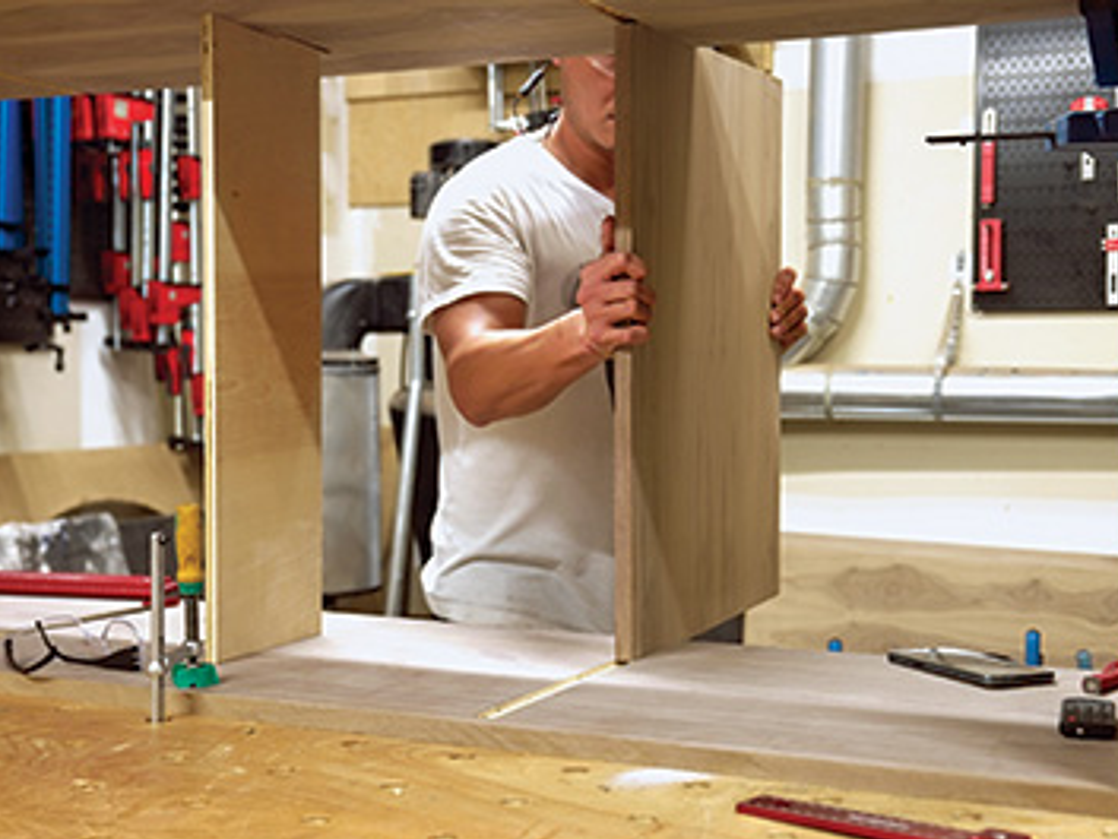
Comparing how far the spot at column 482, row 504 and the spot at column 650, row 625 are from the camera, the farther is the spot at column 482, row 504.
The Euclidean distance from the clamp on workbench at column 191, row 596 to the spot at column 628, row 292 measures 2 ft.
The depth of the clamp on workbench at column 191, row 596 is 9 ft.
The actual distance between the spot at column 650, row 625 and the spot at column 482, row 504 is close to 2 ft.
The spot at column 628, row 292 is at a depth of 9 ft.
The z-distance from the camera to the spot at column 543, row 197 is 11 ft.
